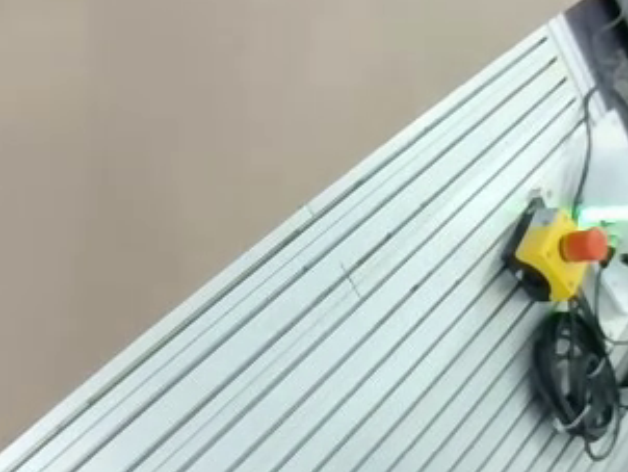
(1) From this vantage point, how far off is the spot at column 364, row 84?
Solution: 21.8 inches
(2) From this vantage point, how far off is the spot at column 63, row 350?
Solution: 15.5 inches
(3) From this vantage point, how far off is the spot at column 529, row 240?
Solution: 32.3 inches
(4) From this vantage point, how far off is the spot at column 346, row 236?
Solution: 27.8 inches
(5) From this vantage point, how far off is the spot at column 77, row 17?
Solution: 16.6 inches
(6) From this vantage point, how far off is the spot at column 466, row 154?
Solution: 32.2 inches
